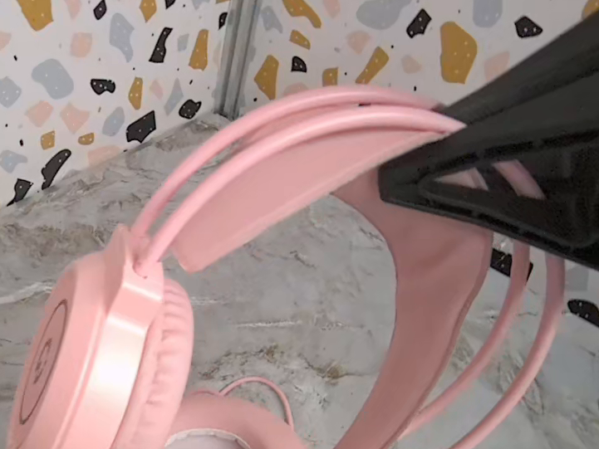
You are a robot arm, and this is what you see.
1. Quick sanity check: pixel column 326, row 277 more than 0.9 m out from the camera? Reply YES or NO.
NO
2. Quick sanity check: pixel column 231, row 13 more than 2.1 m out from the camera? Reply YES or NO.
NO
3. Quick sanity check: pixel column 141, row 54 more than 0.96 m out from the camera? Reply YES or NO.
NO
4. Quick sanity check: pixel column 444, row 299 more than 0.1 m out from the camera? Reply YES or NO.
YES
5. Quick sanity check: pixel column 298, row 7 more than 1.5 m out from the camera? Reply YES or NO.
NO
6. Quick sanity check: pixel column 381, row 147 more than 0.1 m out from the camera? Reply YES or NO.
YES
